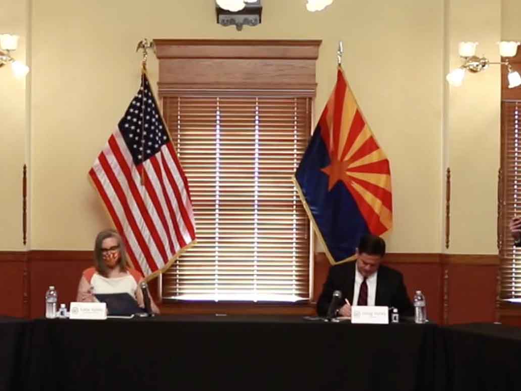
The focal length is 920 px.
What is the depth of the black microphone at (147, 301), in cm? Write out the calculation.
Opposite edges: (144, 282), (149, 316)
Physical size across the line of sight ≈ 21.3 cm
Size in the image = √((149 − 144)² + (316 − 282)²) = 34 px
Depth = focal length × physical size ÷ size in the image = 920 × 21.3 ÷ 34 = 576.4 cm
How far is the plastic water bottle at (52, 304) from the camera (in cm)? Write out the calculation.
Opposite edges: (51, 285), (51, 318)
Physical size across the line of sight ≈ 19.9 cm
Size in the image = 318 − 285 = 33 px
Depth = focal length × physical size ÷ size in the image = 920 × 19.9 ÷ 33 = 554.8 cm
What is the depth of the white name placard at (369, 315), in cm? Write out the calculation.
Opposite edges: (350, 315), (389, 315)
Physical size across the line of sight ≈ 21.7 cm
Size in the image = 389 − 350 = 39 px
Depth = focal length × physical size ÷ size in the image = 920 × 21.7 ÷ 39 = 511.9 cm
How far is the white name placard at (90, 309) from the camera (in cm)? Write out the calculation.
Opposite edges: (68, 310), (107, 311)
Physical size across the line of sight ≈ 22.4 cm
Size in the image = √((107 − 68)² + (311 − 310)²) = 39 px
Depth = focal length × physical size ÷ size in the image = 920 × 22.4 ÷ 39 = 528.4 cm
